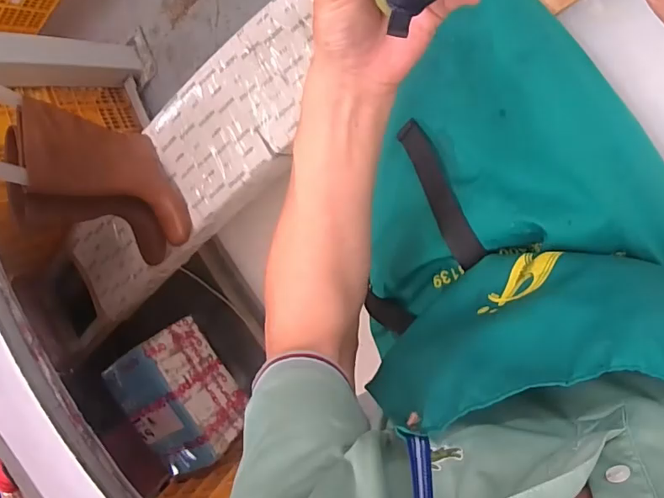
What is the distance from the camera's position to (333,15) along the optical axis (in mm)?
249

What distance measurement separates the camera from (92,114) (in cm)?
129.7

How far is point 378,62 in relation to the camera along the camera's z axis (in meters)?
0.28

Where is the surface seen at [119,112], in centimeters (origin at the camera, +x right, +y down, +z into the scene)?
(-66.0, -35.5, 140.7)

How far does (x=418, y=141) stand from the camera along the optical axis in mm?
460

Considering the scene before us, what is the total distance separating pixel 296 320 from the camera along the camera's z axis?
14.27 inches

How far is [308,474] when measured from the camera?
0.25 metres

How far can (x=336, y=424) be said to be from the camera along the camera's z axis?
0.29m

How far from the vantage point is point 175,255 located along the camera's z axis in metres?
1.25

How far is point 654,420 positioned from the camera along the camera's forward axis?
210mm
